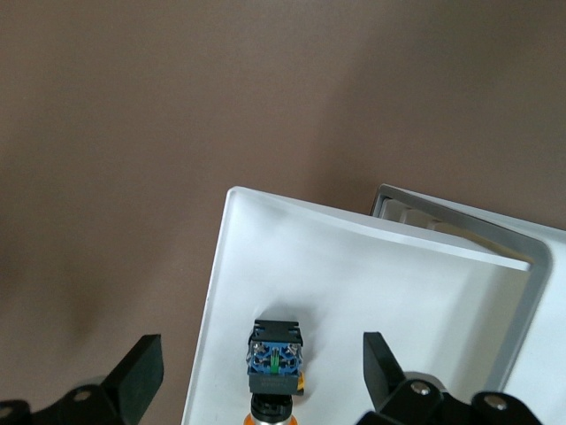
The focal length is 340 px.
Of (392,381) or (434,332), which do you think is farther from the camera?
(434,332)

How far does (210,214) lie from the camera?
0.448 metres

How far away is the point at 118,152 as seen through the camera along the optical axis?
426mm

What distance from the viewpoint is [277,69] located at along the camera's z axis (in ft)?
1.351

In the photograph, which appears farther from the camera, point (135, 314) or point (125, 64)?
point (135, 314)

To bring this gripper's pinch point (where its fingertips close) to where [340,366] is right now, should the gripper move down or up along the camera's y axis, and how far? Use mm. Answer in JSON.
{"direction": "down", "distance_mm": 55}

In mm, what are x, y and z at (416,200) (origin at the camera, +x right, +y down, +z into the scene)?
(128, -13, 332)

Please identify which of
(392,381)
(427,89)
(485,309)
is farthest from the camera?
(427,89)

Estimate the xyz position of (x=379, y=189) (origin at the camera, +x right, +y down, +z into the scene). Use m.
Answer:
(0.123, -0.031, 0.445)

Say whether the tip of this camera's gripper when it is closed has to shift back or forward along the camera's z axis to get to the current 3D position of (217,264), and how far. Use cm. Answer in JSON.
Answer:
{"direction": "forward", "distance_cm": 7.3}

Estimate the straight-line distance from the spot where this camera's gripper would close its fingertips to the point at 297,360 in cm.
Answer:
7.9

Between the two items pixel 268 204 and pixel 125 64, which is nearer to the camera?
pixel 268 204

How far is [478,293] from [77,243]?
46.2 centimetres

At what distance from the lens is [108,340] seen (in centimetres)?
48.3

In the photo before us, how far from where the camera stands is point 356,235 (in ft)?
0.746

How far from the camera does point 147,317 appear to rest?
0.477 meters

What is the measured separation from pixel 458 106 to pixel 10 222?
23.42 inches

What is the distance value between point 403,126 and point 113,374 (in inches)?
16.29

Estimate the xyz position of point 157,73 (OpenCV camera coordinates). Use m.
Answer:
(-0.153, -0.169, 0.408)

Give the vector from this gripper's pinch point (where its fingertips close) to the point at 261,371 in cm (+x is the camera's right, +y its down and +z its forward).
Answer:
(-0.5, 4.6, 6.6)

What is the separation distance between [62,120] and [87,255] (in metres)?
0.174

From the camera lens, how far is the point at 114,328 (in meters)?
0.479

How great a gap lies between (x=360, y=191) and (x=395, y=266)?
0.749 ft

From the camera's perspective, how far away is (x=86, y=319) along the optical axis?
475 millimetres

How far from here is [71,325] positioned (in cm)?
47.6

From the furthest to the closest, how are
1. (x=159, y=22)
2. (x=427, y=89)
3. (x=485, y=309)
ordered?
(x=427, y=89) → (x=159, y=22) → (x=485, y=309)

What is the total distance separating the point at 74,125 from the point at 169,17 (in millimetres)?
174
